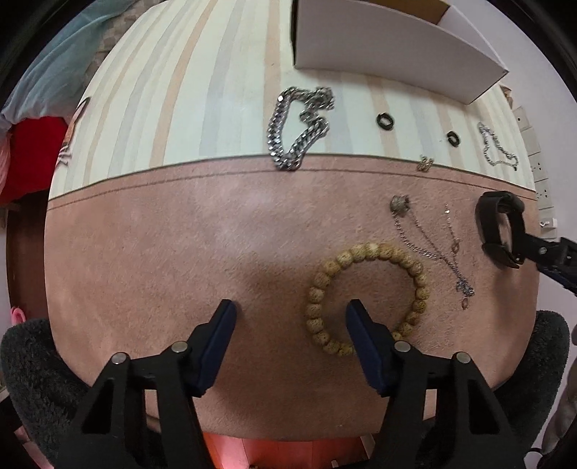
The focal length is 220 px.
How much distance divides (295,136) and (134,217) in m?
0.123

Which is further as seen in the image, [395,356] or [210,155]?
[210,155]

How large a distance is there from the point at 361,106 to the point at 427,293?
0.456ft

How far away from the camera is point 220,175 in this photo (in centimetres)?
12.9

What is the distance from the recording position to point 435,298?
127 millimetres

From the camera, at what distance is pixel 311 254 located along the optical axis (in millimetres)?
127

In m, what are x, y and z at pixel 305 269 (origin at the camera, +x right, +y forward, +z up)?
(0.009, 0.127, -0.014)

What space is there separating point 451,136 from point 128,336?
30.1 centimetres

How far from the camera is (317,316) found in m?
0.122

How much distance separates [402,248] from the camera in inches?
5.03

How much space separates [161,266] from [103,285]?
0.063 metres

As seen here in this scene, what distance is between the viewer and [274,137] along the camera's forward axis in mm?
130

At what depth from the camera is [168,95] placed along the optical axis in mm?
131

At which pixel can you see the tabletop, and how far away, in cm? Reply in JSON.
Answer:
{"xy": [151, 253], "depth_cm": 12.6}

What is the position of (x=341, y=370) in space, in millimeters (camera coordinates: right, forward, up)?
(33, 124, -81)

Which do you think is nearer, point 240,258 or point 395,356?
point 395,356

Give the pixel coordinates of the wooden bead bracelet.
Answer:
(364, 295)

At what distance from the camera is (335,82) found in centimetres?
13.3
